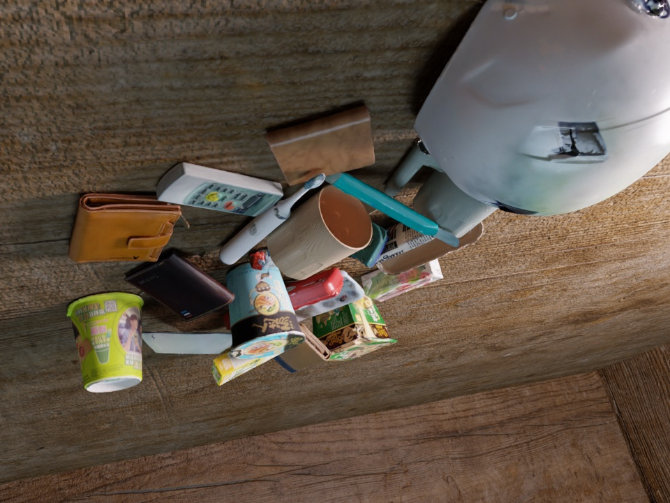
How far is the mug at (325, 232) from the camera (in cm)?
78.4
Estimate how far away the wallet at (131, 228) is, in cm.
71.9
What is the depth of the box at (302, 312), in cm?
103.7
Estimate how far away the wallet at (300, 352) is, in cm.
110.6
